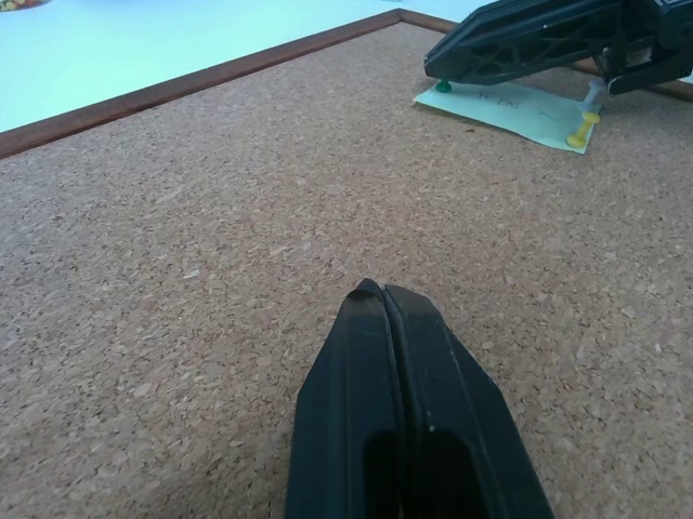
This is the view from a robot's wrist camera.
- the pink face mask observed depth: not in view
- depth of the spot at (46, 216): 14.2 centimetres
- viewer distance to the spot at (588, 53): 18.1 centimetres
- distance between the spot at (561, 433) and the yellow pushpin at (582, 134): 13.6 centimetres
